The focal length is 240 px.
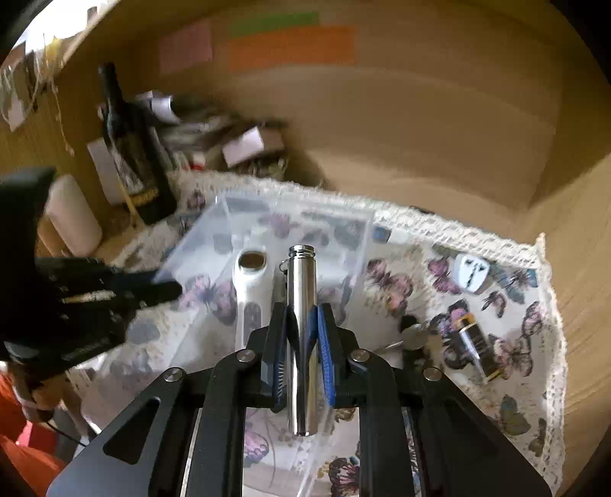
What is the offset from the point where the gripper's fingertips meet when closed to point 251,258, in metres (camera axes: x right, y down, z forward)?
(-0.044, -0.033, 0.079)

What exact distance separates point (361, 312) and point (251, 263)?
4.22 inches

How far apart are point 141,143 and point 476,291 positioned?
0.460 metres

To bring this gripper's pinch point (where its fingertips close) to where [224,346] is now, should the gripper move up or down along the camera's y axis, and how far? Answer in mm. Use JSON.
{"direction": "down", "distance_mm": 43}

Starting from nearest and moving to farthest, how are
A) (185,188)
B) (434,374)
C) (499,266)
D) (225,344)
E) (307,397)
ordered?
(434,374), (307,397), (225,344), (499,266), (185,188)

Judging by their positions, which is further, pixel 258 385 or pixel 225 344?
pixel 225 344

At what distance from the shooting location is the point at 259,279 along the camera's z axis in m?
0.195

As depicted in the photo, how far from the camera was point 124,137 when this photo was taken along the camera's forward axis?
22.4cm

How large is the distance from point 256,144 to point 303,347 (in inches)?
10.65

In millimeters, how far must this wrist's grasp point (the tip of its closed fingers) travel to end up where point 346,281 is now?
108

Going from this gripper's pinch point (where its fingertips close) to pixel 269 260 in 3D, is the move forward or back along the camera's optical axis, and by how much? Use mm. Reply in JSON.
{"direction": "forward", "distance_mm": 81}

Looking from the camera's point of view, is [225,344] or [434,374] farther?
[225,344]

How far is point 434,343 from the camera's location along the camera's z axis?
0.575ft

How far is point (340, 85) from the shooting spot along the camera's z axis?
0.819ft

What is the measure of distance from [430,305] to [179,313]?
24.6 cm

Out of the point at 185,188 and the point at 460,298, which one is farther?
the point at 185,188

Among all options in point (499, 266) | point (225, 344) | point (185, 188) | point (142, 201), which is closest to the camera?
point (225, 344)

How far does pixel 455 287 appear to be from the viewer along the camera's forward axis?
21.1 cm

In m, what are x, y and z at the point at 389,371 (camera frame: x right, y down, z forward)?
(0.030, 0.039, 0.069)

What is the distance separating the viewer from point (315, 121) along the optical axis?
30.1cm

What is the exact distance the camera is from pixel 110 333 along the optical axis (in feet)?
0.294

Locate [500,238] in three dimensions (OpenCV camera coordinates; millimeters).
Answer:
(260, -21, 224)

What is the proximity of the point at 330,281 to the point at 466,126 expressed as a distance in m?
0.264

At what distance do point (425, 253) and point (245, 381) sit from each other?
240 mm

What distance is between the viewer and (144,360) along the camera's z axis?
6.79 inches

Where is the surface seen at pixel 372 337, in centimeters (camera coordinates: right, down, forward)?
(6.3, 7.1, 18.7)

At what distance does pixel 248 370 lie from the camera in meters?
0.074
